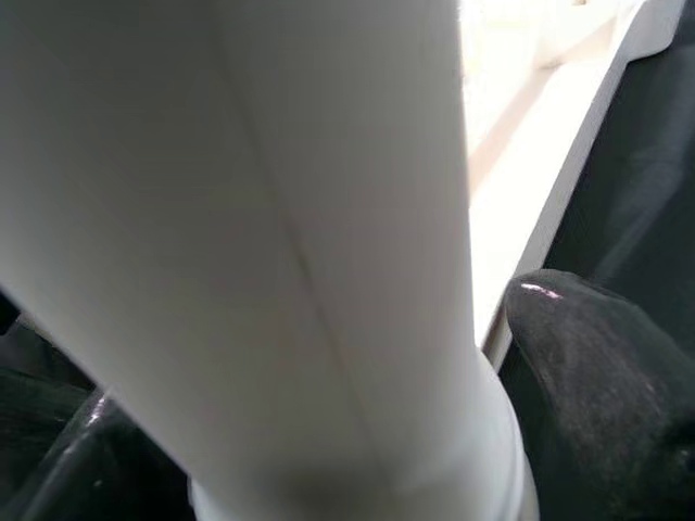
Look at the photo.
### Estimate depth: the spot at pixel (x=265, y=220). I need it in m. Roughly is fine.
Somewhere near 0.05 meters.

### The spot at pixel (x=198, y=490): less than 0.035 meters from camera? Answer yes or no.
no

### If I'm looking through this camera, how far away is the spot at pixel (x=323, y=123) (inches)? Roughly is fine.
Depth: 2 inches.

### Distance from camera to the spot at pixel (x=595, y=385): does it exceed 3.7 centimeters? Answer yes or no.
yes

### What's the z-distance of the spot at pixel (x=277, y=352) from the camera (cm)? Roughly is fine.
Roughly 6 centimeters from the viewpoint.

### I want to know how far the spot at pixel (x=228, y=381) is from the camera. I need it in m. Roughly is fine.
Close to 0.06 meters.

